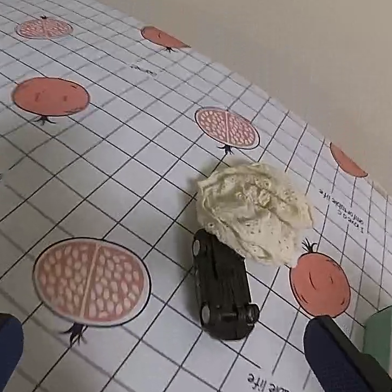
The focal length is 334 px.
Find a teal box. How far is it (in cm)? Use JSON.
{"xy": [380, 321], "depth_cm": 22.4}
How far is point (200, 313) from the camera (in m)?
0.192
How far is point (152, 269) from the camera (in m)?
0.215
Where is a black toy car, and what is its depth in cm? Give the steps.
Location: (221, 289)
Opposite edges: (221, 242), (231, 341)
Apparent size = √((231 - 221)² + (341 - 242)²) = 100 px
Real size ≈ 6.1 cm
Depth = focal length × real size / apparent size = 334 × 6.1 / 100 = 20.4 cm
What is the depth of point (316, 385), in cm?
20.1
